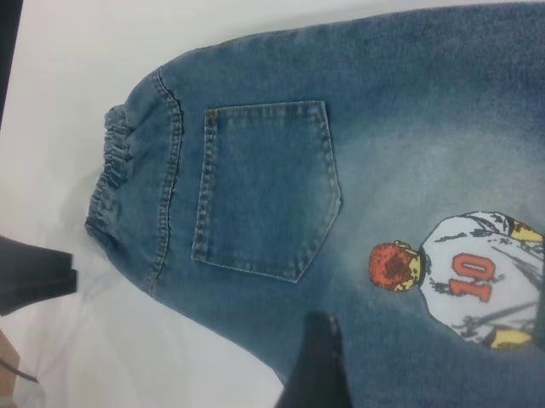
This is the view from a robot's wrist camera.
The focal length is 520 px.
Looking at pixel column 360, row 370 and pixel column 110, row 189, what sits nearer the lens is pixel column 360, row 370.
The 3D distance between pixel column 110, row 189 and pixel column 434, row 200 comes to 34.1 cm.
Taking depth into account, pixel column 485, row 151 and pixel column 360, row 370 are 15.0 cm apart.
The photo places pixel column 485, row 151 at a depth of 27.8 cm.
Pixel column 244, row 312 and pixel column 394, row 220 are 13.9 cm apart.
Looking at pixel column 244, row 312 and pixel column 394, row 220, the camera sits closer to pixel column 394, row 220.
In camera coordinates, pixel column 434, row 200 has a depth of 29.5 cm.
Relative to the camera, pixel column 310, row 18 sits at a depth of 39.5 cm.
